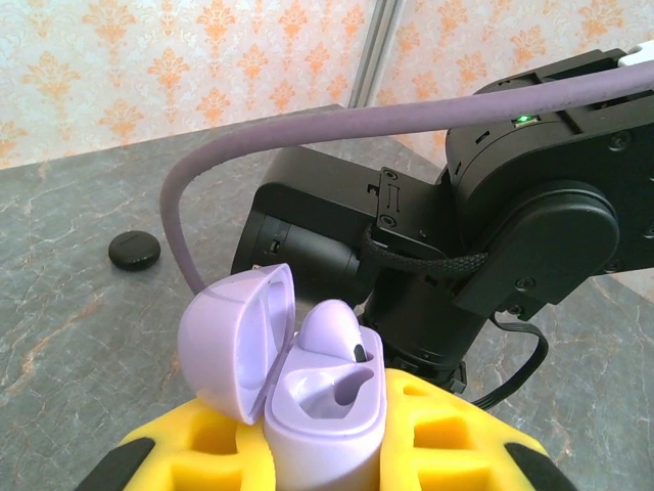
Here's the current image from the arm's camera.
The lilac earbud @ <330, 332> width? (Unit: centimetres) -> Something like 1.2 centimetres.
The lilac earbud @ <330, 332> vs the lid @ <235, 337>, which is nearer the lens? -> the lid
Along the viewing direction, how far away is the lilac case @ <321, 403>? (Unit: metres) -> Somewhere near 0.072 metres.
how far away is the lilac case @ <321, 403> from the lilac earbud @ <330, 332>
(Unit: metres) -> I get 0.014 metres.
